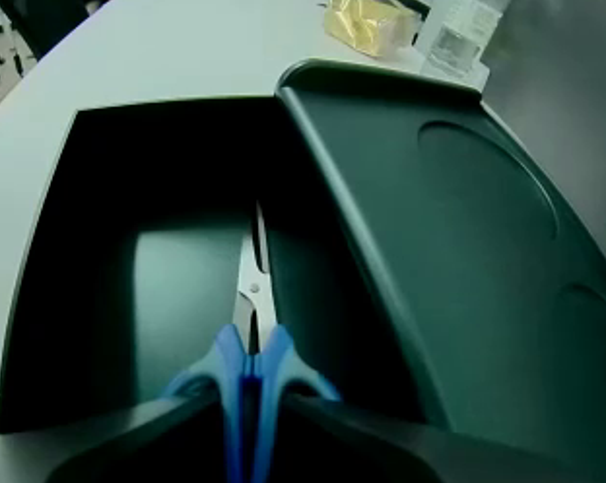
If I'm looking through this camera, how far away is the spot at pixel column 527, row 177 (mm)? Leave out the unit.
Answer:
144
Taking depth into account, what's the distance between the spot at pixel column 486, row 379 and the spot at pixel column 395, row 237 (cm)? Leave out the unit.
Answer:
5.0
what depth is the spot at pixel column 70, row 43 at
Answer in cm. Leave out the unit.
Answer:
28.4
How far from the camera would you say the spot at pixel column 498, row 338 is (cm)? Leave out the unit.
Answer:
8.1
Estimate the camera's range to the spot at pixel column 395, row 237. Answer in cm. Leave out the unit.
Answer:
9.3
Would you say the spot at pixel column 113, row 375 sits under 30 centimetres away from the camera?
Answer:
yes
